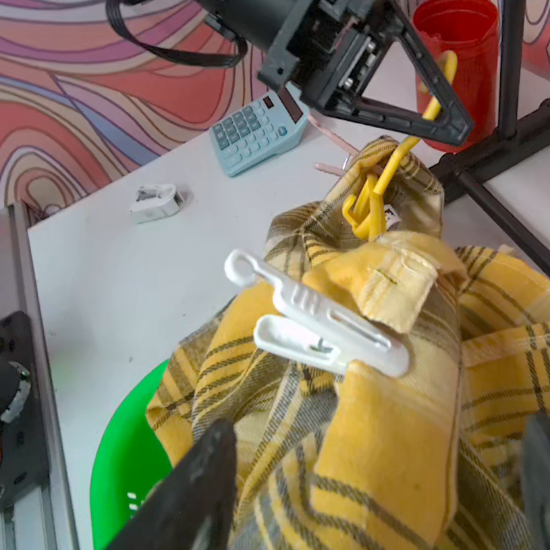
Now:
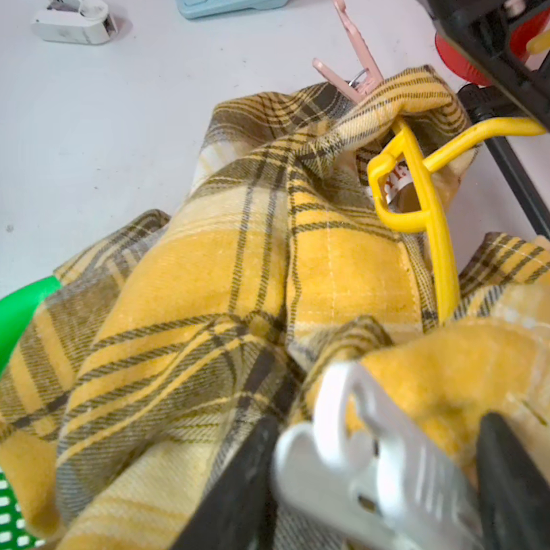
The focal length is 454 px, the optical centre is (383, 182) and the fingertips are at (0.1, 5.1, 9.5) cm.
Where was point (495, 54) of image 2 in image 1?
[358, 112]
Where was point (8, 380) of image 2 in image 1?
[162, 385]
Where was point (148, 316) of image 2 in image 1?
[235, 333]
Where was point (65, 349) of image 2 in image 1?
[192, 365]
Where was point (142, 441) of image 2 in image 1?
[236, 404]
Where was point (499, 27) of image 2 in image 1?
[347, 97]
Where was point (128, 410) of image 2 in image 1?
[229, 390]
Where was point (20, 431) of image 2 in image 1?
[171, 414]
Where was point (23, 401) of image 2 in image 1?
[171, 395]
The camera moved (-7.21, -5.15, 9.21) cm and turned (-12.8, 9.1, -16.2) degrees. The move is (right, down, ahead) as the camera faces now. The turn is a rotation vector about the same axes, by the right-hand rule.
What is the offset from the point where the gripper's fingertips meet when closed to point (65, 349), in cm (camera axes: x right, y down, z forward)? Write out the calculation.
In image 1: (192, 365)
Lens distortion: small
Corrected for the turn = (192, 365) rotated by (12.8, -9.1, 16.2) degrees = (81, 196)
Disparity in y = 196 − 349 = -153 px
Pixels from centre = 196 − 182 = 14 px
Depth = (focal length × move down − pixels from centre × move ahead) ÷ disparity = (454 × (-5.15) − 14 × 9.21) ÷ (-153) = (-2338.1 − 128.94) ÷ (-153) = -2467.04 ÷ (-153) = 16.1 cm
Right of the camera ≈ -11.3 cm
Down from the camera ≈ 5.5 cm
Offset = (right, down, depth) − fingertips = (-11.3, 5.5, 16.1) − (0.1, 5.1, 9.5) = (-11.4, 0.4, 6.6) cm
Is that point where the fingertips would close? no
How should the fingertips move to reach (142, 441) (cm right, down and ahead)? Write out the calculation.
In image 1: (236, 404)
Lens distortion: small
Corrected for the turn = (236, 404) rotated by (12.8, -9.1, 16.2) degrees = (122, 243)
Disparity in y = 243 − 441 = -198 px
Pixels from centre = 243 − 182 = 61 px
Depth = (focal length × move down − pixels from centre × move ahead) ÷ disparity = (454 × (-5.15) − 61 × 9.21) ÷ (-198) = (-2338.1 − 561.81) ÷ (-198) = -2899.91 ÷ (-198) = 14.6 cm
Right of the camera ≈ -7.8 cm
Down from the camera ≈ 7.8 cm
Offset = (right, down, depth) − fingertips = (-7.8, 7.8, 14.6) − (0.1, 5.1, 9.5) = (-7.9, 2.7, 5.1) cm
Is that point where the fingertips would close? no
